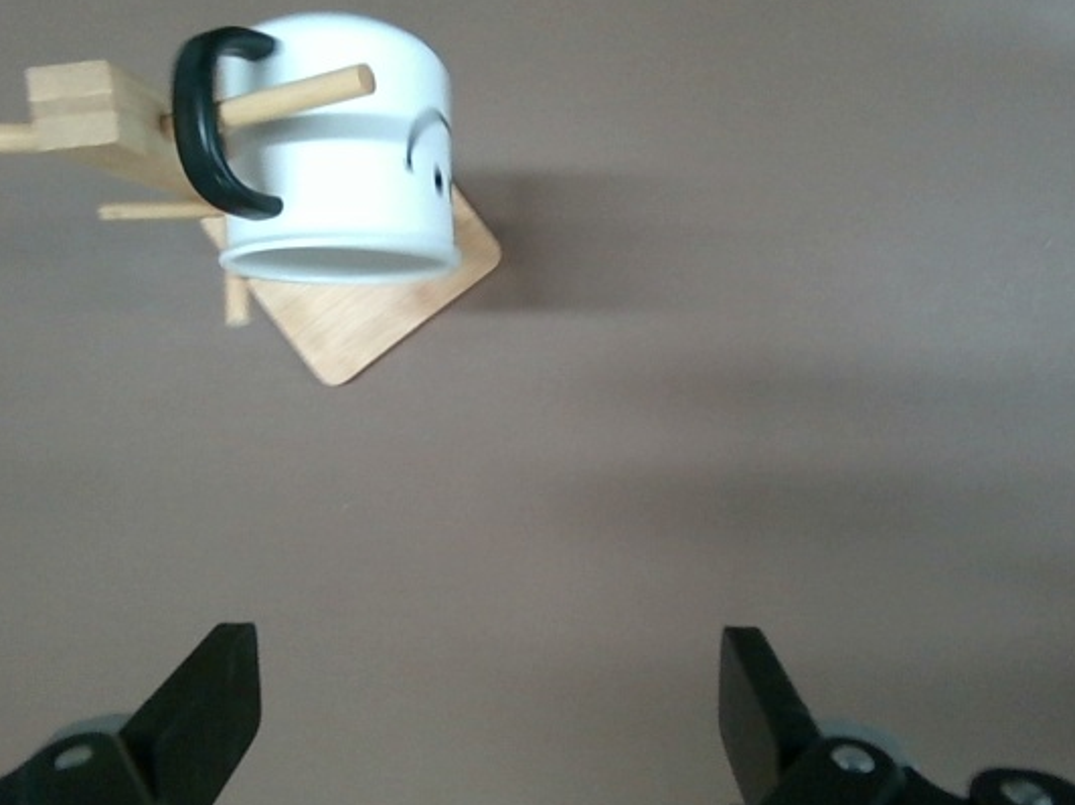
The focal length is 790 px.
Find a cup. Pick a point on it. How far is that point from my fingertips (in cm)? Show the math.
Where the fingertips would meet: pixel (489, 669), depth ~ 16.4 cm
Cup: pixel (333, 193), depth ~ 27.6 cm
Ahead = object depth - fingertip depth = 27.6 - 16.4 = 11.2 cm
Right of the fingertips ~ -6.2 cm
Down from the fingertips ~ -12.5 cm
Straight-line distance = sqrt(ahead**2 + right**2 + down**2) = sqrt(11.2**2 + (-6.2)**2 + (-12.5)**2) = 17.9 cm
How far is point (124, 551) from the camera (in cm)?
59.0
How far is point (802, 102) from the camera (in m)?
0.563
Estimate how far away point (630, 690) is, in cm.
58.9
